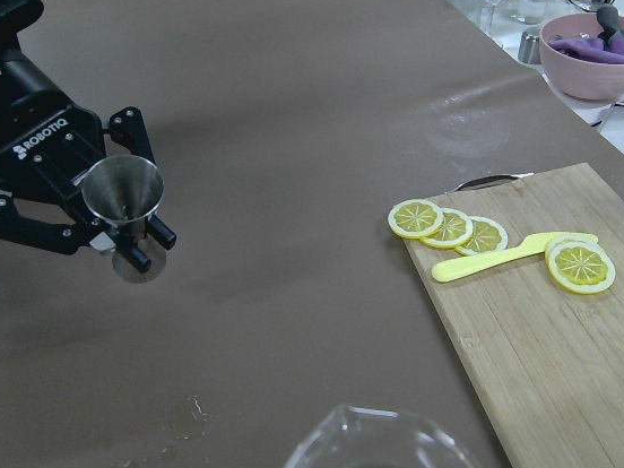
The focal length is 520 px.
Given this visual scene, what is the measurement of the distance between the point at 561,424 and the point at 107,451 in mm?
355

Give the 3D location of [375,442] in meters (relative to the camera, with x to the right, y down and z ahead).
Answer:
(0.050, 0.164, 0.413)

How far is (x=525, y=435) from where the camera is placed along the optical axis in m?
0.387

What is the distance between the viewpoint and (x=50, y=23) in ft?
3.506

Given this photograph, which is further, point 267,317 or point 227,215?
point 227,215

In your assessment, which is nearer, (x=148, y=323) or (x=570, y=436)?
(x=570, y=436)

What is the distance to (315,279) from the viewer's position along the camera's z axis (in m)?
0.533

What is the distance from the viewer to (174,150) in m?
0.714

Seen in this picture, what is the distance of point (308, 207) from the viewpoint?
61.1 centimetres

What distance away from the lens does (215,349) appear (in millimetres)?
486

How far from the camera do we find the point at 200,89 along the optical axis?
0.825 meters

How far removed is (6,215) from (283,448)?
26.4 centimetres

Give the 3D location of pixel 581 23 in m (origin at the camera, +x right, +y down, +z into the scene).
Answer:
(0.488, -0.382, 0.920)

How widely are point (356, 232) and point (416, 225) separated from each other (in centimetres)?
7.0

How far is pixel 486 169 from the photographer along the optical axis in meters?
0.630

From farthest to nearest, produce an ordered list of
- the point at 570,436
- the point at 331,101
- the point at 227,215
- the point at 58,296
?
the point at 331,101
the point at 227,215
the point at 58,296
the point at 570,436

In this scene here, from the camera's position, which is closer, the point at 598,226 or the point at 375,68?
the point at 598,226

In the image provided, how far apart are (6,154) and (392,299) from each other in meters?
0.343

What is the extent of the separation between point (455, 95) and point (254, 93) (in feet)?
0.990

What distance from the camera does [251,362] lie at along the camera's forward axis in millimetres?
474

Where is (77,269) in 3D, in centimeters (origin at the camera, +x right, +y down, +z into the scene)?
(-25.3, 3.8, 57.4)

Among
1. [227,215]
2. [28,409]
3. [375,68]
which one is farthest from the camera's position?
[375,68]

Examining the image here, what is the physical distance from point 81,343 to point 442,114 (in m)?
0.527
